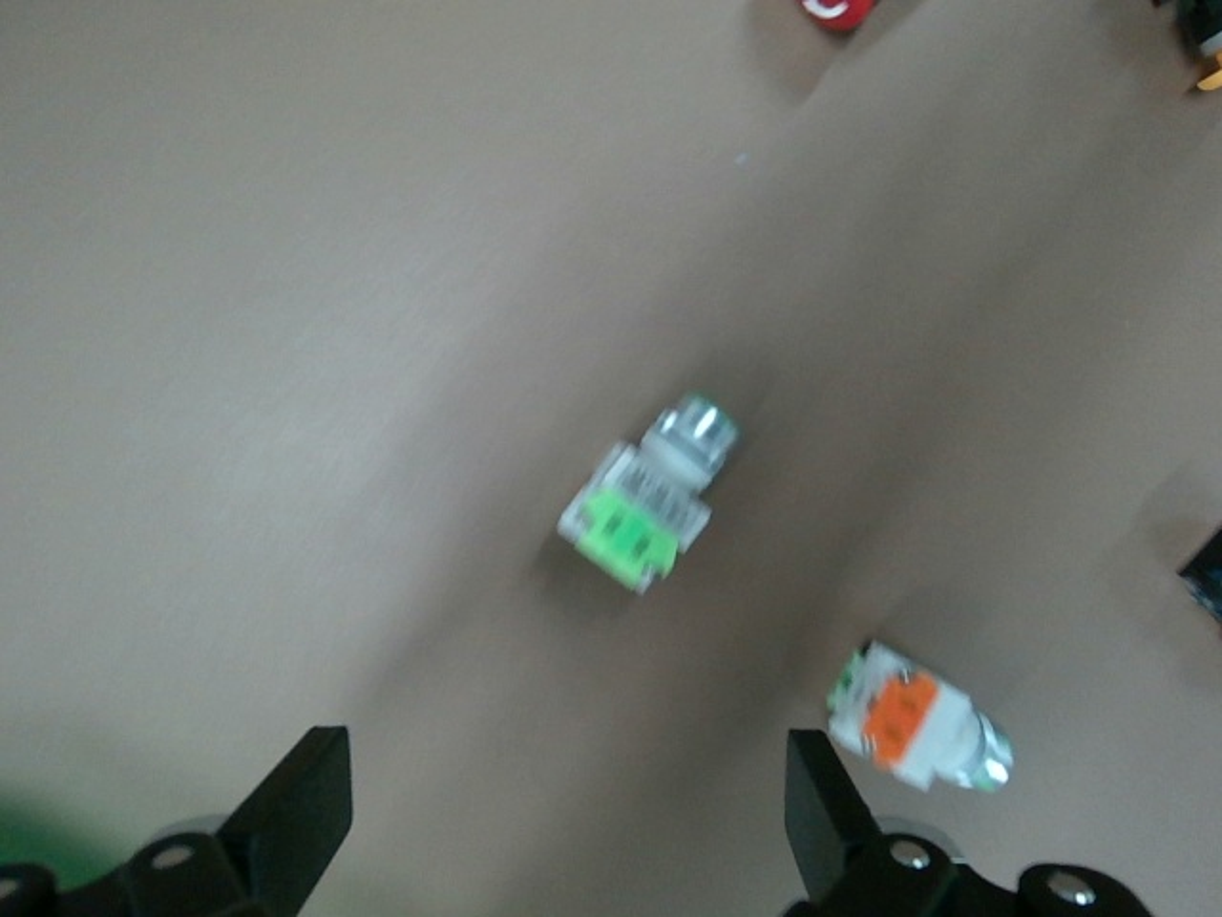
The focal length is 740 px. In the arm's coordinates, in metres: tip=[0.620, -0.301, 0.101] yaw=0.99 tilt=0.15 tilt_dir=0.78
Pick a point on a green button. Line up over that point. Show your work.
Green button: pixel (644, 501)
Going straight down, the gripper lands at: (544, 601)
Error right in the image ≈ 0.033 m
Error up in the image ≈ 0.039 m
Image right, in the arm's axes = (cos(yaw), sin(yaw)) = (cos(0.99), sin(0.99)) = (0.549, 0.836)
Image up, in the arm's axes = (-sin(yaw), cos(yaw)) = (-0.836, 0.549)
Move = error right · image right + error up · image up = 0.033 · (0.549, 0.836) + 0.039 · (-0.836, 0.549) = (-0.014, 0.049) m
New position = tip + move = (0.620, -0.301) + (-0.014, 0.049) = (0.606, -0.252) m
Length of the move = √((-0.014)² + 0.049²) = 0.051 m
Already lined up (within 0.02 m)? 0.051 ≥ 0.02, so no
